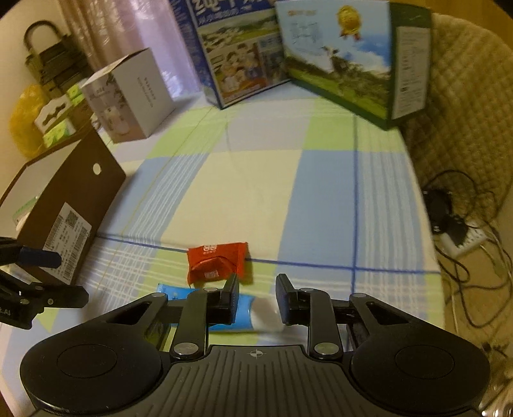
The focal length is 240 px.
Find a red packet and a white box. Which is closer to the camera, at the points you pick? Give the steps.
Red packet: at (212, 262), depth ≈ 21.5 cm
White box: at (129, 97), depth ≈ 37.9 cm
Compare the depths: 21.5 < 37.9
Closer to the camera: red packet
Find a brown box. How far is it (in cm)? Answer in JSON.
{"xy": [68, 187], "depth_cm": 25.6}
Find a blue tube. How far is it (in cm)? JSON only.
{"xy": [243, 316], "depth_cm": 17.8}
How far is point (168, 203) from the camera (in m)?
0.310
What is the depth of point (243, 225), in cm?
25.9
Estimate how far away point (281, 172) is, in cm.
29.6
